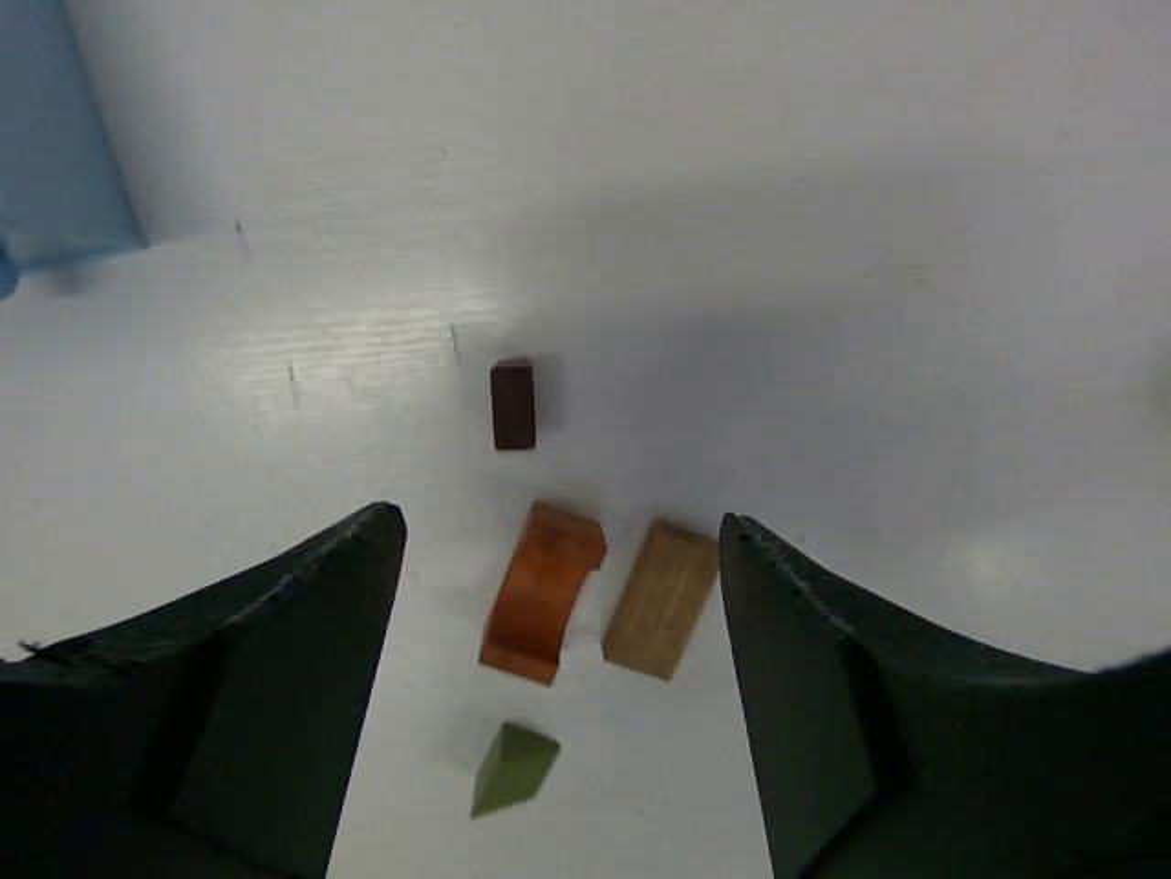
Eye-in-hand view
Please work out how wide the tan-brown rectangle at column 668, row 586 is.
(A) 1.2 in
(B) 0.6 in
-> A
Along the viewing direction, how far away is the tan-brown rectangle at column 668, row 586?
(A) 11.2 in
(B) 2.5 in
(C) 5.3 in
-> A
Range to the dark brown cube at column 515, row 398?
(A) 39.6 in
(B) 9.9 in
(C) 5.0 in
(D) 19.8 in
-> B
